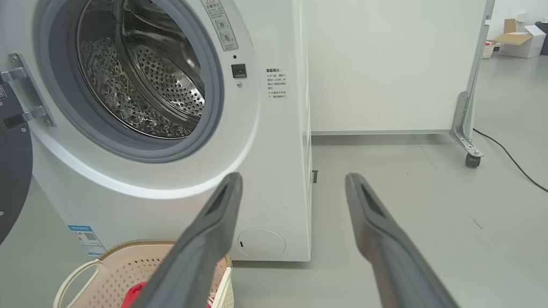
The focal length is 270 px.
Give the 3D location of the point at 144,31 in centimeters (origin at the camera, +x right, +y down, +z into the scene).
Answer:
(-35.0, -33.0, 71.7)

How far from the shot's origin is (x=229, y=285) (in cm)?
45.1

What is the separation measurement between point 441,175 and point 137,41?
1.032 metres

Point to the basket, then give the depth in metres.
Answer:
(85,297), 0.469 metres

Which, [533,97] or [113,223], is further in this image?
[533,97]

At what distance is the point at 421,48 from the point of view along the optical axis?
34.40 inches

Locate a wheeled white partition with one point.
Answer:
(469, 135)

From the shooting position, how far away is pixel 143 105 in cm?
76.7

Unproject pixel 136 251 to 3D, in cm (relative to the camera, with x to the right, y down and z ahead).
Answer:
(-28.3, 20.1, 54.7)

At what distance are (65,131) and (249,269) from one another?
47.7cm

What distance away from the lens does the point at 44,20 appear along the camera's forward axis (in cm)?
40.2

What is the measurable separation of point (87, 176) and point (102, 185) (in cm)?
3.3

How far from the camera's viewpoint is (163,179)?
0.535 m

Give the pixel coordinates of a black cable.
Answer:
(547, 191)

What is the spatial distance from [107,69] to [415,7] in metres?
0.917

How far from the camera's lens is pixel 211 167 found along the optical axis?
1.660ft

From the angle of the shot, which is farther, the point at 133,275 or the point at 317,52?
the point at 317,52

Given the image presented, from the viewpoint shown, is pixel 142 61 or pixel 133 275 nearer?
pixel 133 275

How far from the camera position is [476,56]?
33.72 inches

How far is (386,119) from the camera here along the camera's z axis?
1.027 meters
